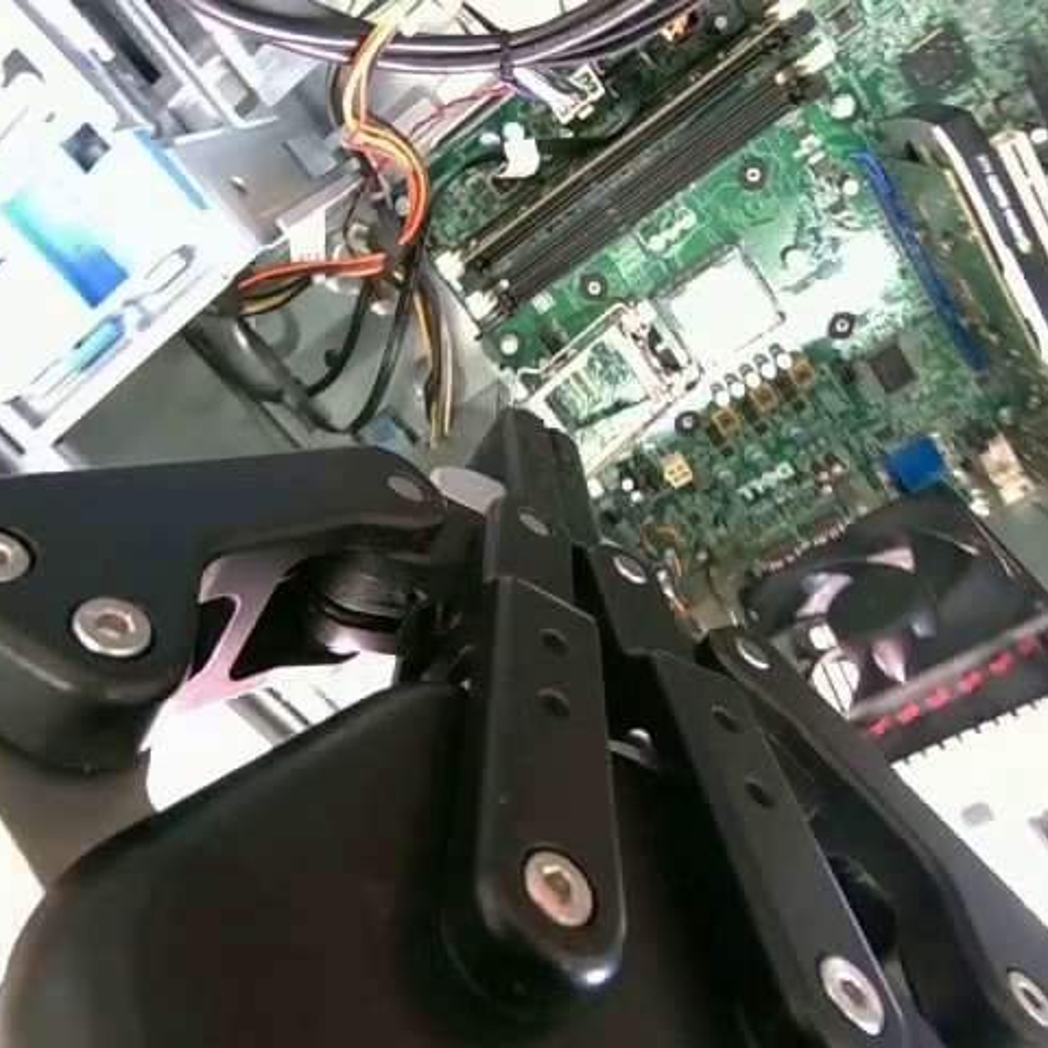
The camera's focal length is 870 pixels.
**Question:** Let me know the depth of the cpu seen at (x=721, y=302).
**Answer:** about 35.7 centimetres

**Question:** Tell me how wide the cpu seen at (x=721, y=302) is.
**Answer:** about 3.9 centimetres

